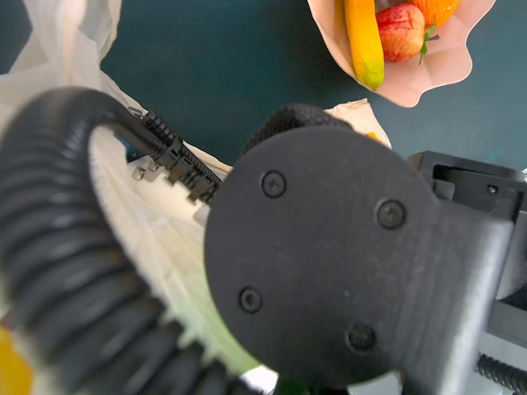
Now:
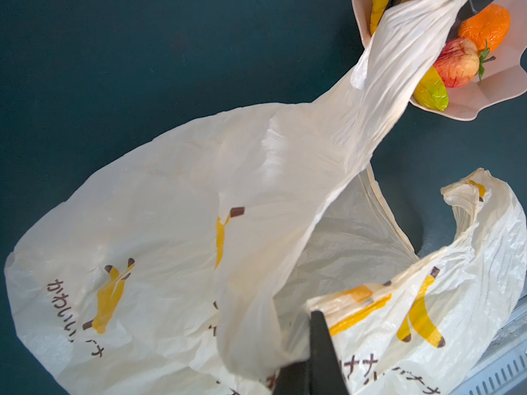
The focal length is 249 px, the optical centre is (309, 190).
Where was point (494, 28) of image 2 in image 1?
out of view
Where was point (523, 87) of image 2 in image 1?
[465, 72]
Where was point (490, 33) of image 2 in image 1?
[439, 5]
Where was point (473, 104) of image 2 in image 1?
[416, 85]
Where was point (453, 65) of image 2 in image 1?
[398, 39]
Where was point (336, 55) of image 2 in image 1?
[274, 1]
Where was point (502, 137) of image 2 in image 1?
[437, 115]
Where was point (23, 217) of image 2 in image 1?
out of view
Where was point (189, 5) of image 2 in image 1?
out of view
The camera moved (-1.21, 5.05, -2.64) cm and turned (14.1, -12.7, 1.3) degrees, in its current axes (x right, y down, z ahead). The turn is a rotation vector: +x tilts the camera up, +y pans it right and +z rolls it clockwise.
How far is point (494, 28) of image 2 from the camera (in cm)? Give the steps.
In image 1: out of view, so can't triangulate
Depth by eye ~ 31.0 cm
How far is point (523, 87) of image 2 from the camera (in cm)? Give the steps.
In image 1: (465, 72)
Lens distortion: small, but non-square pixels can throw off triangulation
Depth by eye ~ 30.4 cm
